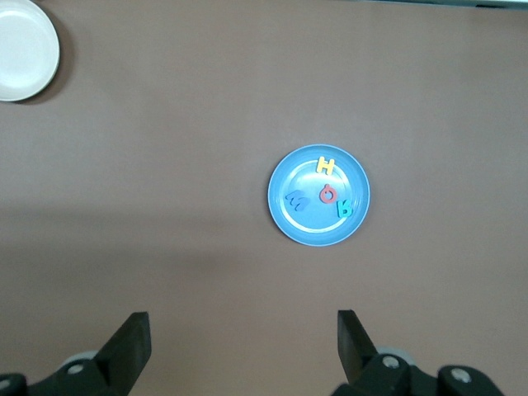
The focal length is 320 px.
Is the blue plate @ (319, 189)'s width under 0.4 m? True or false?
true

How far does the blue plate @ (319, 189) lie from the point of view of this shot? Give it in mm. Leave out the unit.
635

